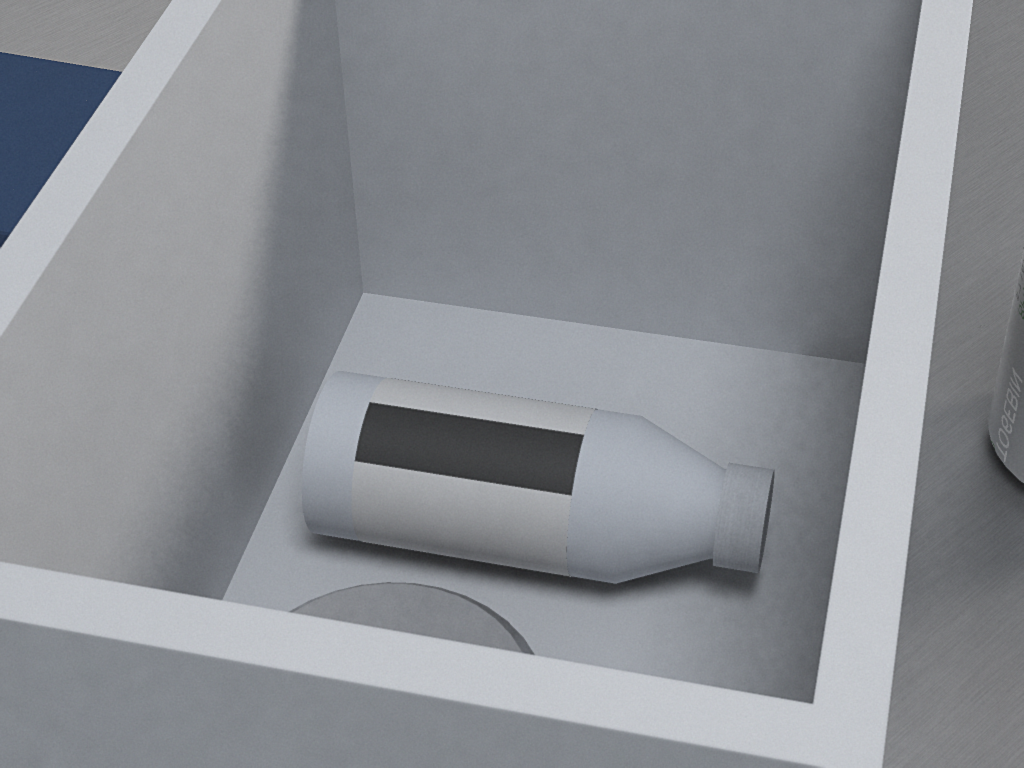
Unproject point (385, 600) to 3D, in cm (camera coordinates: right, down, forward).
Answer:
(-3.4, 5.8, 51.3)

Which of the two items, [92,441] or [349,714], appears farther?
[92,441]

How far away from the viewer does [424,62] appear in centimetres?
59.0

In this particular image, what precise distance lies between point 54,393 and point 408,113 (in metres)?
0.21

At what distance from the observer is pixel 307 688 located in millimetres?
331

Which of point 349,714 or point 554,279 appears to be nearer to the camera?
point 349,714

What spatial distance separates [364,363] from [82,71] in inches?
7.11

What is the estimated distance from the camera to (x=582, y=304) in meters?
0.64

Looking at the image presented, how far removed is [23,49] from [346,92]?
23.8 centimetres

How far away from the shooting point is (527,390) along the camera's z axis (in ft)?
2.05

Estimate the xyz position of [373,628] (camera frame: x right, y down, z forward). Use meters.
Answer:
(-0.024, 0.043, 0.335)

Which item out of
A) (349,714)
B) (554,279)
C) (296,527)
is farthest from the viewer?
(554,279)

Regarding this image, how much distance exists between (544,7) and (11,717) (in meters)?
0.29

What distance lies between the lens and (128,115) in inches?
17.80

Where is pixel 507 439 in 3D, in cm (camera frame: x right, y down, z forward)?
(-0.1, 1.6, 53.8)

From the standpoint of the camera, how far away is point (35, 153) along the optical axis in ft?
2.24

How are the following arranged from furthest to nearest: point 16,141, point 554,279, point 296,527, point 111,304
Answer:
point 16,141 > point 554,279 > point 296,527 > point 111,304

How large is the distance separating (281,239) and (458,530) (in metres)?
0.10

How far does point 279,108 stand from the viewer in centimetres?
54.6

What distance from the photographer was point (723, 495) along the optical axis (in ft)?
1.75

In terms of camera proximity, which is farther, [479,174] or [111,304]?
[479,174]

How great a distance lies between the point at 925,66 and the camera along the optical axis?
460 millimetres

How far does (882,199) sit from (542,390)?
126mm
